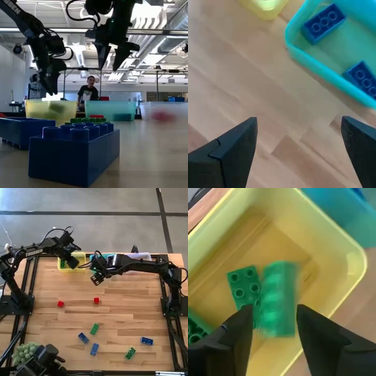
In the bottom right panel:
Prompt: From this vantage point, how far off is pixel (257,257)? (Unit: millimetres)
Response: 193 mm

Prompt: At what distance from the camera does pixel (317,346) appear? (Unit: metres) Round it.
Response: 0.08 m

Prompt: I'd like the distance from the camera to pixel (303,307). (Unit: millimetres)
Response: 102 mm

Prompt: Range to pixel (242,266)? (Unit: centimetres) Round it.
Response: 19 cm

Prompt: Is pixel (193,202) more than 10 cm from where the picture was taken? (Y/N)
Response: Y

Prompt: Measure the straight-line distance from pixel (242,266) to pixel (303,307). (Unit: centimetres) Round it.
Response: 11 cm

